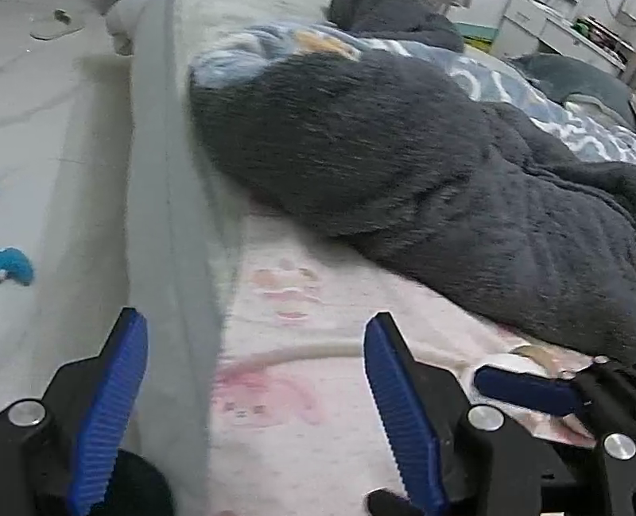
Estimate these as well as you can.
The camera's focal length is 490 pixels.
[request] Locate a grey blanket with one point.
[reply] (457, 179)
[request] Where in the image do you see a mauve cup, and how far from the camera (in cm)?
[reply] not in this picture
